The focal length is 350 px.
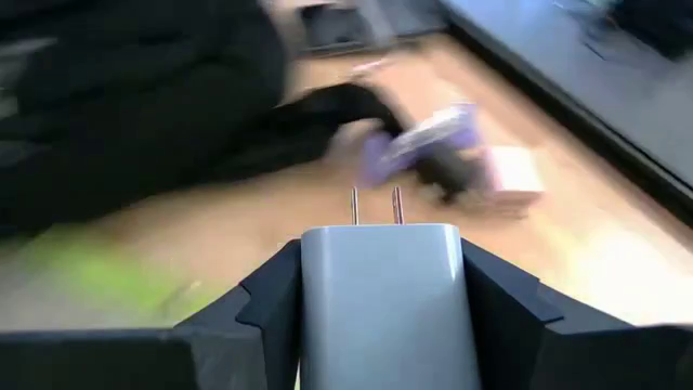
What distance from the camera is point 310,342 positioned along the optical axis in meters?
0.076

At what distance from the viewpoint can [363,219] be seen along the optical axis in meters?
0.260

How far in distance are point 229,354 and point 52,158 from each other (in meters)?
0.232

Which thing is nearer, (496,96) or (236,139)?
(236,139)

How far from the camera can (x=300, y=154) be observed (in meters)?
0.263

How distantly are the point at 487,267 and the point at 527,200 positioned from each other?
0.708ft

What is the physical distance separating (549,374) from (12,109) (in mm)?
293

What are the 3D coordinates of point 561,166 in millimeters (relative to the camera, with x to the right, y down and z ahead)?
(192, -26, 314)

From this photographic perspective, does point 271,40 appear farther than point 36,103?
Yes

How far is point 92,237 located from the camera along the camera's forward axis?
227 mm

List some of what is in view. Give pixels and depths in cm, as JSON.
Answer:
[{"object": "white wall charger", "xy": [381, 298], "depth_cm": 7.9}]

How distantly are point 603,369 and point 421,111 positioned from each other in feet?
0.983

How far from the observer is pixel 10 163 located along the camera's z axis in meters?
0.199

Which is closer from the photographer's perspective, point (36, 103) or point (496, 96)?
point (36, 103)

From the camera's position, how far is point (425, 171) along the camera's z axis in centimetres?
26.9

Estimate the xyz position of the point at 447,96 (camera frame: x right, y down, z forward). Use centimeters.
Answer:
(9.7, -9.7, 34.3)

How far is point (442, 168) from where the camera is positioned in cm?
25.8

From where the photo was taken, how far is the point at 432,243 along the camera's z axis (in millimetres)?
84
